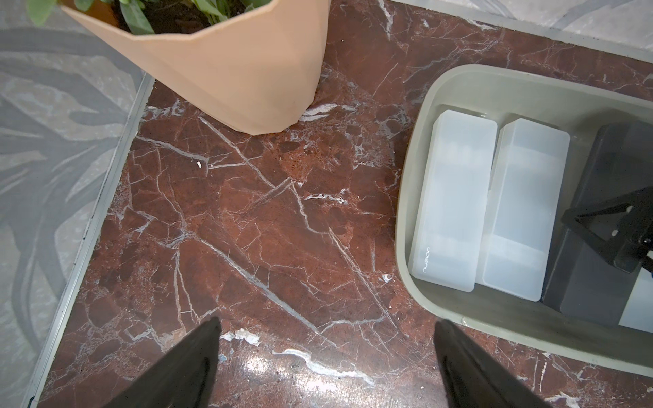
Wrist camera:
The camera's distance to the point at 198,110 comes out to 31.5 centimeters.
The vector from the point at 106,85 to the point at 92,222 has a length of 19.1 centimeters.
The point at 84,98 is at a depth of 30.5 centimeters.
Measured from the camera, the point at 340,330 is 27.9 centimeters away.
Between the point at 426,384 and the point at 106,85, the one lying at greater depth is the point at 106,85.
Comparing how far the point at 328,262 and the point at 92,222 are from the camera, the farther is the point at 92,222.
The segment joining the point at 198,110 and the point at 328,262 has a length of 26.2 centimeters.
